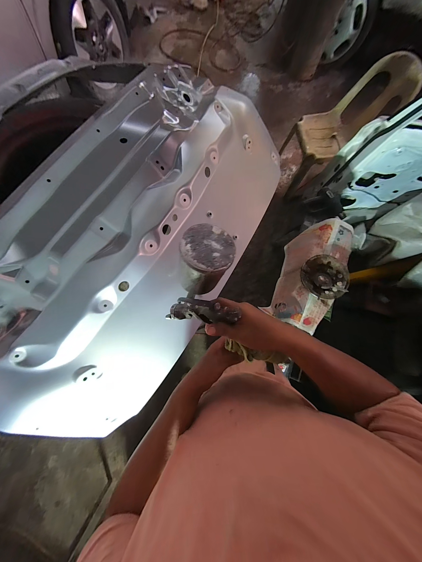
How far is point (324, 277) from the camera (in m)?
0.865
